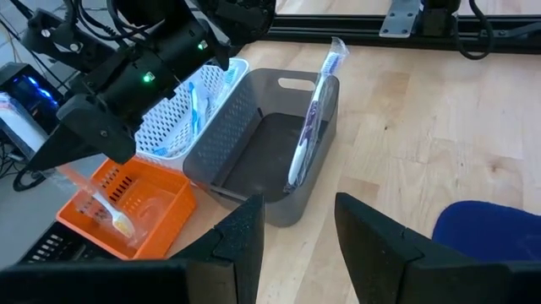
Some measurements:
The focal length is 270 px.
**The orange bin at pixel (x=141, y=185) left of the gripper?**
Yes

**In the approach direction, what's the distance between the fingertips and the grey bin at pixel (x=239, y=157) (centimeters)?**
About 28.4 cm

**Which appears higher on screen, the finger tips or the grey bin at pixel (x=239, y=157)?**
The grey bin at pixel (x=239, y=157)

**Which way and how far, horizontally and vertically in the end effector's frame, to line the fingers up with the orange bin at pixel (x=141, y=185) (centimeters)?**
20.8 cm to the left, 12.8 cm down

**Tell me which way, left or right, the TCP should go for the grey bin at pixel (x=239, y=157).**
Left

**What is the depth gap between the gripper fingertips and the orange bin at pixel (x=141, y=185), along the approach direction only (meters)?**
About 0.272 m

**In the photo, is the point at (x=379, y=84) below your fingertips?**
No

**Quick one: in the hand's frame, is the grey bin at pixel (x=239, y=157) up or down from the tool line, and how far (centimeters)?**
8.7 cm down

